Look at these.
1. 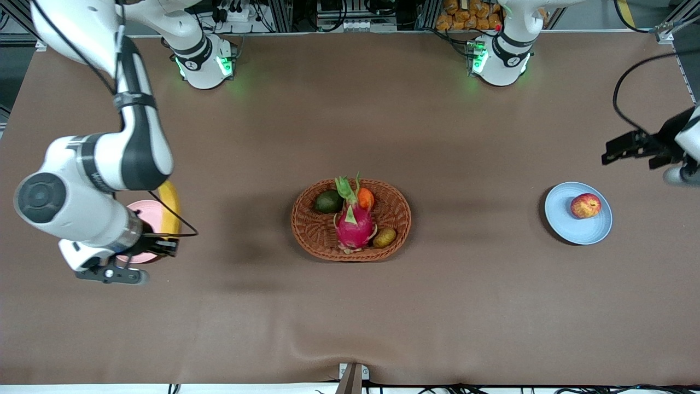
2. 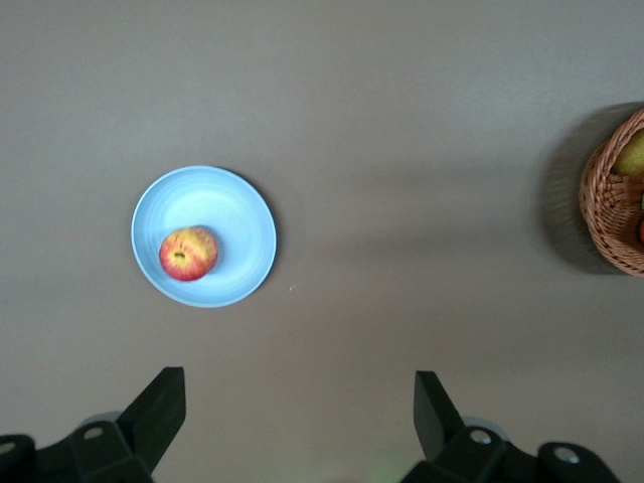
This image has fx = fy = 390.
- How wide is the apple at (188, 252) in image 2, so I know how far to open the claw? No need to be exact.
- ~7 centimeters
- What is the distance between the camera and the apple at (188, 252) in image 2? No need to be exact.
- ~50 centimeters
